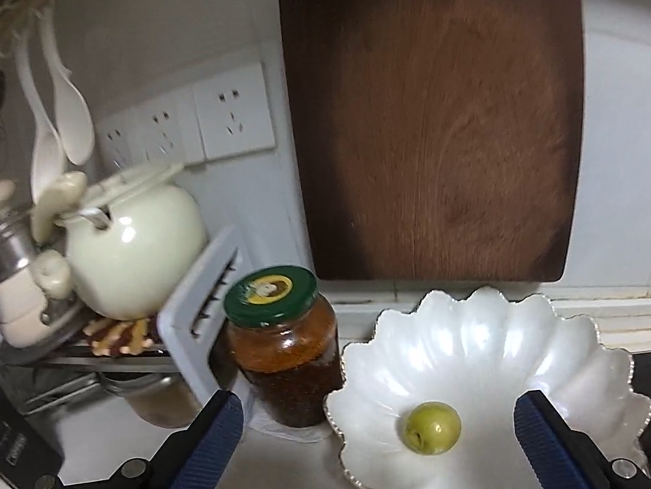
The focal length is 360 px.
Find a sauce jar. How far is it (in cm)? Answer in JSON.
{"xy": [282, 325], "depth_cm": 28.0}
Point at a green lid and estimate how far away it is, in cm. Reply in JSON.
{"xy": [272, 295], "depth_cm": 29.1}
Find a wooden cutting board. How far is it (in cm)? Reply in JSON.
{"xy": [433, 43], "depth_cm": 24.8}
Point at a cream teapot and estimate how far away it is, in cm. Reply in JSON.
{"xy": [135, 229], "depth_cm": 26.0}
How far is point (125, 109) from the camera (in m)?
0.313
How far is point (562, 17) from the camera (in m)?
0.213
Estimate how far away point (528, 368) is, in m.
0.371
